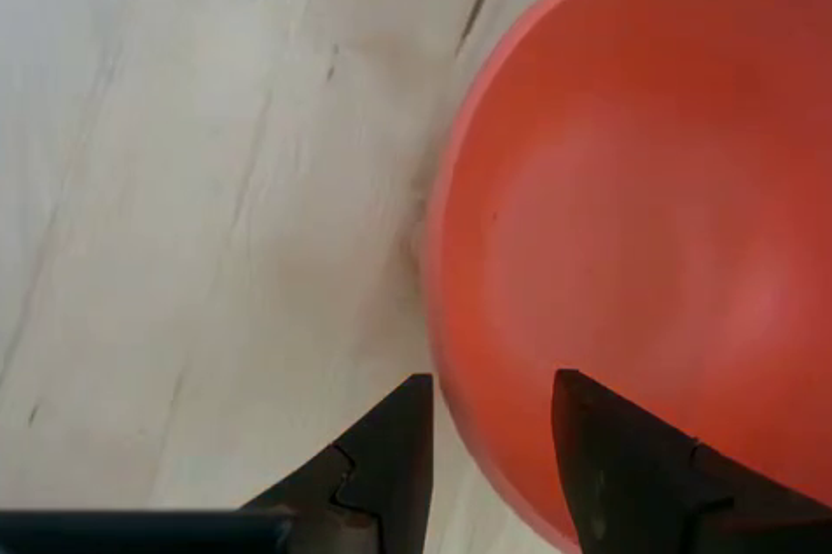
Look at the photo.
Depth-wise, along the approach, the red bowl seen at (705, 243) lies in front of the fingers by 9 centimeters.
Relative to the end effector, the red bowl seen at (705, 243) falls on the right.
